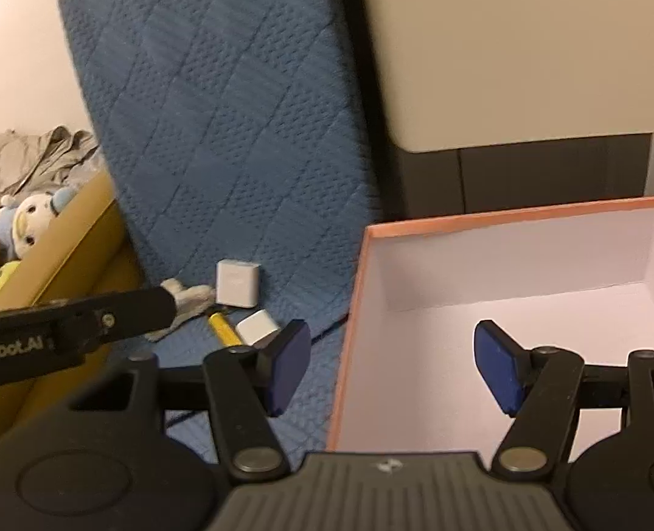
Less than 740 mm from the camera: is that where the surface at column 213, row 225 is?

yes

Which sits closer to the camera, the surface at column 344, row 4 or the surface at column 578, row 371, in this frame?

surface at column 578, row 371

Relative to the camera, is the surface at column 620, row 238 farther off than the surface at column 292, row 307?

no

